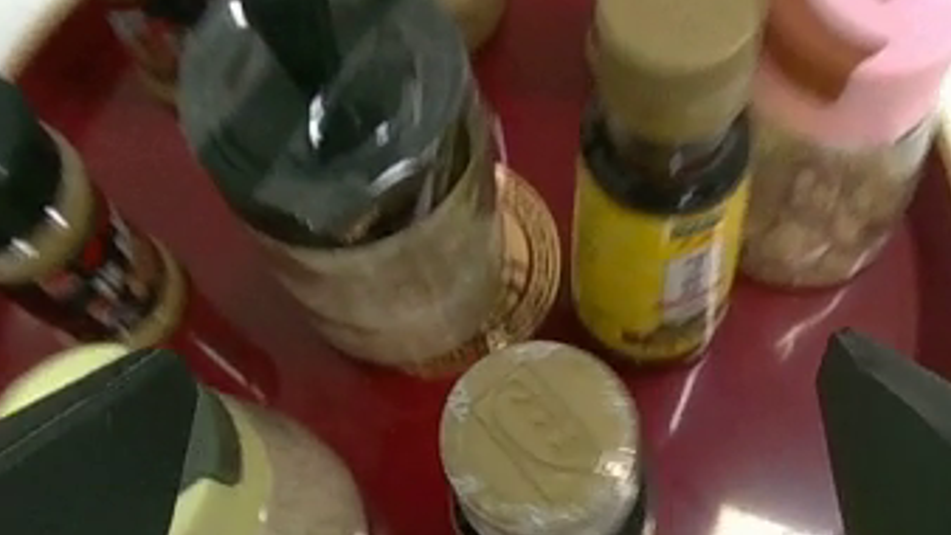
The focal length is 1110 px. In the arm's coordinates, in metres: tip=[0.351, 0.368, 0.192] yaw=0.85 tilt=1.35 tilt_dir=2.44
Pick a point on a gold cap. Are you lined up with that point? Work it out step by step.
Gold cap: at (541, 482)
Spot straight below the gripper: (514, 408)
Gap right in the picture ≈ 0.004 m
Gap up in the picture ≈ -0.011 m
Picture right, in the arm's axes = (cos(yaw), sin(yaw)) = (cos(0.85), sin(0.85)) = (0.660, 0.751)
Picture up, in the arm's axes = (-sin(yaw), cos(yaw)) = (-0.751, 0.660)
Move = gap right × picture right + gap up × picture up = 0.004 × (0.660, 0.751) + (-0.011) × (-0.751, 0.660) = (0.011, -0.004) m
New position = tip + move = (0.351, 0.368) + (0.011, -0.004) = (0.362, 0.364) m
Distance to move = √(0.011² + (-0.004)²) = 0.012 m
Lined up (within 0.02 m)? 0.012 < 0.02, so yes
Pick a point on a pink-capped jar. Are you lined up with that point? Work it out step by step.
Pink-capped jar: at (851, 88)
Spot straight below the gripper: (514, 408)
Gap right in the picture ≈ 0.069 m
Gap up in the picture ≈ 0.082 m
Picture right, in the arm's axes = (cos(yaw), sin(yaw)) = (cos(0.85), sin(0.85)) = (0.660, 0.751)
Picture up, in the arm's axes = (-sin(yaw), cos(yaw)) = (-0.751, 0.660)
Move = gap right × picture right + gap up × picture up = 0.069 × (0.660, 0.751) + 0.082 × (-0.751, 0.660) = (-0.016, 0.106) m
New position = tip + move = (0.351, 0.368) + (-0.016, 0.106) = (0.335, 0.474) m
Distance to move = √((-0.016)² + 0.106²) = 0.107 m
Lined up (within 0.02 m)? 0.107 ≥ 0.02, so no
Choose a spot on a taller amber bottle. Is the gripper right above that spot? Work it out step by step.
Taller amber bottle: at (662, 145)
Spot straight below the gripper: (514, 408)
Gap right in the picture ≈ 0.026 m
Gap up in the picture ≈ 0.055 m
Picture right, in the arm's axes = (cos(yaw), sin(yaw)) = (cos(0.85), sin(0.85)) = (0.660, 0.751)
Picture up, in the arm's axes = (-sin(yaw), cos(yaw)) = (-0.751, 0.660)
Move = gap right × picture right + gap up × picture up = 0.026 × (0.660, 0.751) + 0.055 × (-0.751, 0.660) = (-0.024, 0.056) m
New position = tip + move = (0.351, 0.368) + (-0.024, 0.056) = (0.327, 0.424) m
Distance to move = √((-0.024)² + 0.056²) = 0.061 m
Lined up (within 0.02 m)? 0.061 ≥ 0.02, so no
